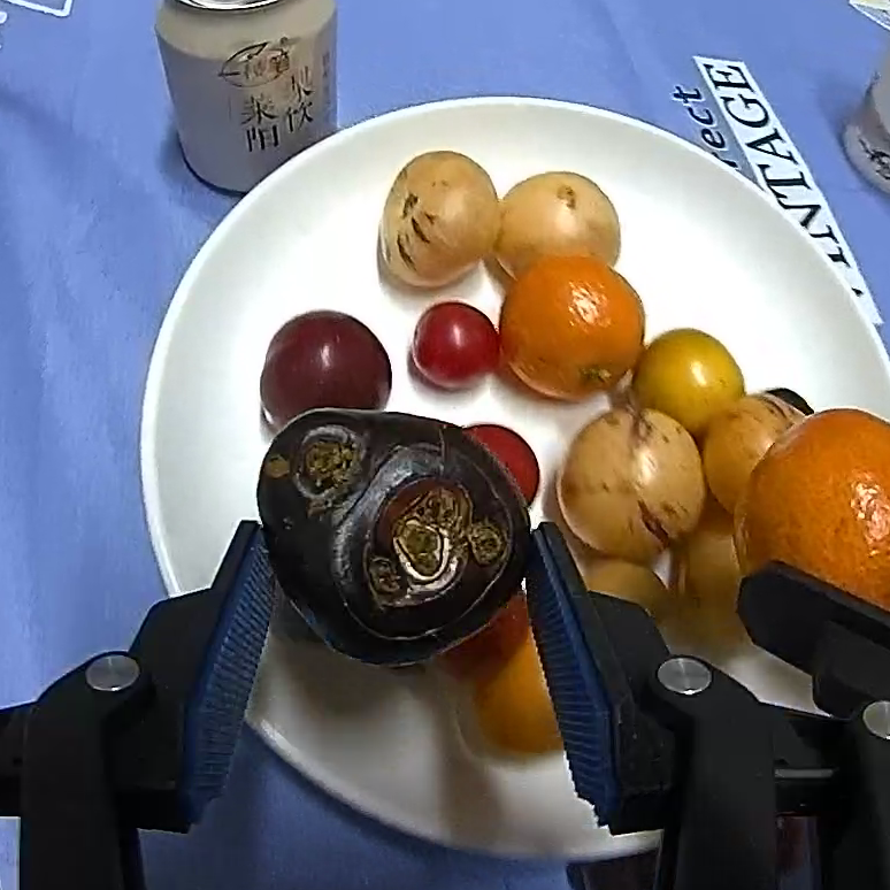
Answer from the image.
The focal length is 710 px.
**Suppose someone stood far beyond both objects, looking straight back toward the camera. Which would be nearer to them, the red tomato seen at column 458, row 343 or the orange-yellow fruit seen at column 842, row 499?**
The red tomato.

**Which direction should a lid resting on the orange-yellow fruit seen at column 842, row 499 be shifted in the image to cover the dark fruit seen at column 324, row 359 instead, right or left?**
Left.

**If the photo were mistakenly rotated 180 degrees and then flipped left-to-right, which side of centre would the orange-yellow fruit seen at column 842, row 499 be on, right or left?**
Right.

